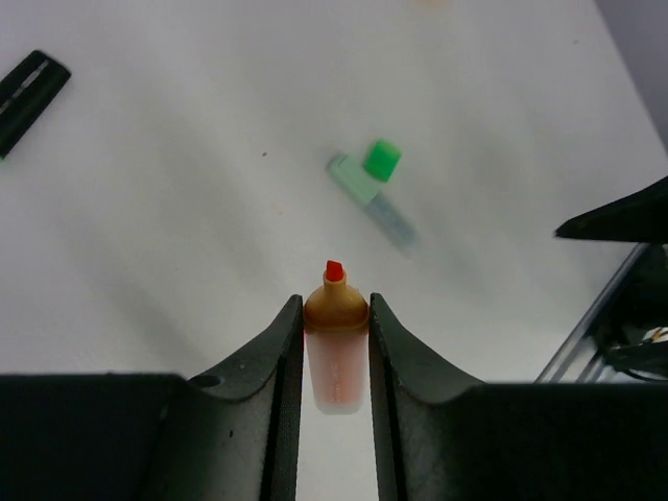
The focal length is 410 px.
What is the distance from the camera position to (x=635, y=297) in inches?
19.81

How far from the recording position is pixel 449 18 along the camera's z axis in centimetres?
44.3

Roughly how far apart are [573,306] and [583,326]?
2.8cm

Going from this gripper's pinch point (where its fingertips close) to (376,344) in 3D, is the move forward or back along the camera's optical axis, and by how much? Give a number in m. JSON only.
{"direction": "back", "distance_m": 0.039}

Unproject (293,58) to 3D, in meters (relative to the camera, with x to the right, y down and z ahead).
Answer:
(-0.040, -0.168, 0.353)

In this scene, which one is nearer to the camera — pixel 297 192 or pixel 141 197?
pixel 141 197

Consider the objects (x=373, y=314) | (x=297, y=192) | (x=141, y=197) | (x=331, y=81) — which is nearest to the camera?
(x=373, y=314)

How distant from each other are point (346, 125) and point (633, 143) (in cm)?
46.6

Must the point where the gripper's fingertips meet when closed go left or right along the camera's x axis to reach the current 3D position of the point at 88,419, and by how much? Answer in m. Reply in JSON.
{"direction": "left", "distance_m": 0.019}

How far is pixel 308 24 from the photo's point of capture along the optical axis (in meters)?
0.363

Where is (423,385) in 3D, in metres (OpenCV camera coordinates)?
(0.015, 0.024, 0.073)

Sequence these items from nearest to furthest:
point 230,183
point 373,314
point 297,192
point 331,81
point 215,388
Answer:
point 215,388 → point 373,314 → point 230,183 → point 297,192 → point 331,81

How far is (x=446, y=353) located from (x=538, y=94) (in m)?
0.340

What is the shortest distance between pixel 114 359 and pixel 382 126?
293 mm

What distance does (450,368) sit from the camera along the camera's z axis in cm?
8.6

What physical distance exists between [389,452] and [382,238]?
0.297 metres

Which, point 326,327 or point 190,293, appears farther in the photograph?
point 190,293

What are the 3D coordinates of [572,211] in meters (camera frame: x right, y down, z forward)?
(0.286, -0.050, 0.499)

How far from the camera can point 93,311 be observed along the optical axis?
0.872ft

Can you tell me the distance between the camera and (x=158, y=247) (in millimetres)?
288

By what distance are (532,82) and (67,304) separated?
1.737 feet

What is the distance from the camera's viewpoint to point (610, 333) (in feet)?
1.597

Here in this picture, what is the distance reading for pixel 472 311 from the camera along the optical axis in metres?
0.409

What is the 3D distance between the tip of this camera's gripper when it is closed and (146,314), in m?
0.187

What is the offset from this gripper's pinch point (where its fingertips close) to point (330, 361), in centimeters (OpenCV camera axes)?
(-0.2, 2.4, 0.9)

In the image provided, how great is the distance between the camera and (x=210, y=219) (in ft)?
1.005

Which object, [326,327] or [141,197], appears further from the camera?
[141,197]
